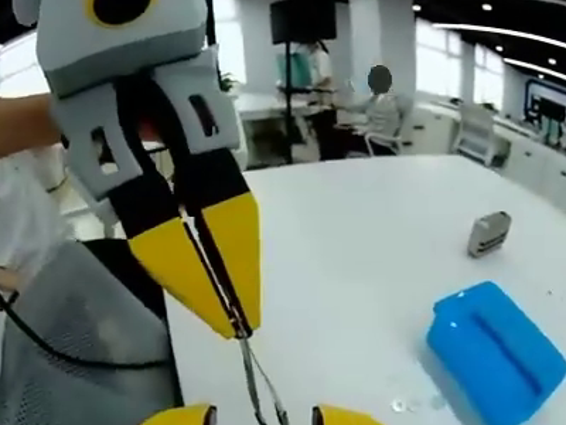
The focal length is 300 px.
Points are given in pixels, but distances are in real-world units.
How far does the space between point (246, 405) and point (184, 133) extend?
24.4 cm

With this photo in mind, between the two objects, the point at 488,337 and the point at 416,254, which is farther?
the point at 416,254

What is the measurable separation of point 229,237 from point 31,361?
200 mm

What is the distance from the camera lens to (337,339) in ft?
1.014

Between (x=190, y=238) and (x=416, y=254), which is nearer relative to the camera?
(x=190, y=238)

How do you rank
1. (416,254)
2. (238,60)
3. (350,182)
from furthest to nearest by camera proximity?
(238,60) → (350,182) → (416,254)

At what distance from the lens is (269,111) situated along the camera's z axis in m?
2.135

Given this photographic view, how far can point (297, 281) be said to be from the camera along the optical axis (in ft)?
1.312

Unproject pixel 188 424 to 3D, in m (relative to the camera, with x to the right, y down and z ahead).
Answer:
(-0.029, 0.066, 0.073)

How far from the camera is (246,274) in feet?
0.331

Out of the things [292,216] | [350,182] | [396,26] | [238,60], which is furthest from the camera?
[238,60]

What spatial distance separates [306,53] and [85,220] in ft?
5.124

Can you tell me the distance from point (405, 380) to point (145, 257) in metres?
0.285

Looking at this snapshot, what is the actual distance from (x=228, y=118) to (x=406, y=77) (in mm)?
4745

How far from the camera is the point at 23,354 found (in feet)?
0.459

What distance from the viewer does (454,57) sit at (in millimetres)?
4714

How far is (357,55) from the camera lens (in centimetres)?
392.3

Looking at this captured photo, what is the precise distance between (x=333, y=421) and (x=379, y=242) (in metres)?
0.432

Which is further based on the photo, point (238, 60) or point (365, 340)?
point (238, 60)

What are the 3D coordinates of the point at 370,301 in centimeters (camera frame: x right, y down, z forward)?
(11.4, 11.1, 36.3)

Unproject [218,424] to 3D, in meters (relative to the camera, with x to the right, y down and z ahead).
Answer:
(-0.056, 0.188, 0.215)

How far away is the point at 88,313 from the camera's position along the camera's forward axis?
0.230 meters

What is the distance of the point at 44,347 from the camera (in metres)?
0.164
